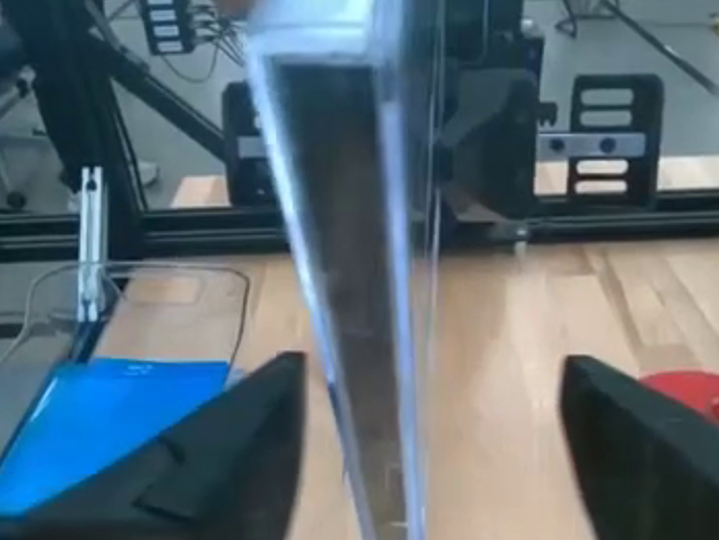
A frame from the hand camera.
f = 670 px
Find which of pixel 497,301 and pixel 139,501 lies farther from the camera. pixel 497,301
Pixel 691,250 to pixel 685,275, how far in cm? 5.1
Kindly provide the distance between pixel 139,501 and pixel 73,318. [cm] 64.9
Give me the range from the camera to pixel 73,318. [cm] 65.6
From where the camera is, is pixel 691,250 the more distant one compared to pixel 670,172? No
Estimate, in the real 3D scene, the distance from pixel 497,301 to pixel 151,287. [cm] 34.8
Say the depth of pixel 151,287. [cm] 68.8
